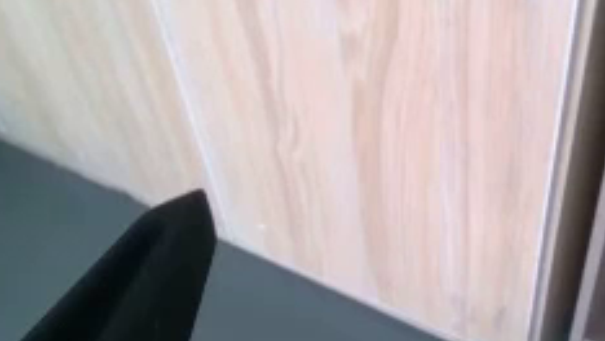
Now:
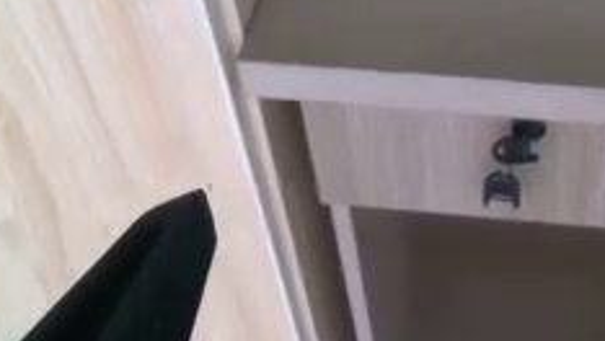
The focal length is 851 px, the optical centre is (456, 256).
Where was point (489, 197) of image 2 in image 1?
out of view
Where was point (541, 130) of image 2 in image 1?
out of view
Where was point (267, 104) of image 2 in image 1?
out of view
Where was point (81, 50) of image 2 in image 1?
out of view
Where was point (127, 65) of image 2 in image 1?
out of view
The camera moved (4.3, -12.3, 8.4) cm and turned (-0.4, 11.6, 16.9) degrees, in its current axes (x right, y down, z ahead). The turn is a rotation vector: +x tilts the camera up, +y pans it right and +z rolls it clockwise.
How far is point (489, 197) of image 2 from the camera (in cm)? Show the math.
Same point in image 1: out of view, so can't triangulate
Estimated depth ≈ 56.9 cm
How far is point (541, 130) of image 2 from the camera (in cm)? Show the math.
Same point in image 1: out of view, so can't triangulate
Estimated depth ≈ 54.0 cm
